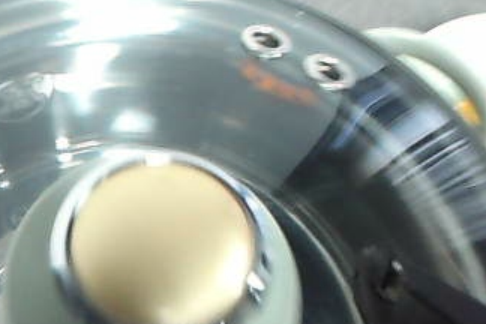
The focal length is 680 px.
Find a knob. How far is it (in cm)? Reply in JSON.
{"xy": [159, 281], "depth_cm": 14.1}
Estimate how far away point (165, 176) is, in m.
0.152
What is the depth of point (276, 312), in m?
0.157
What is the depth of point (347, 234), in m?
0.249
